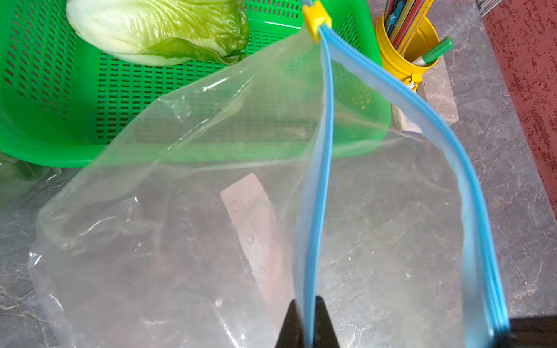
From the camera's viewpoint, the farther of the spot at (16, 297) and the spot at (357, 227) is the spot at (357, 227).
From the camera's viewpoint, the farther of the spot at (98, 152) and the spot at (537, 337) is the spot at (98, 152).
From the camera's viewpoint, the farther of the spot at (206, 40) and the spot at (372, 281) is the spot at (372, 281).
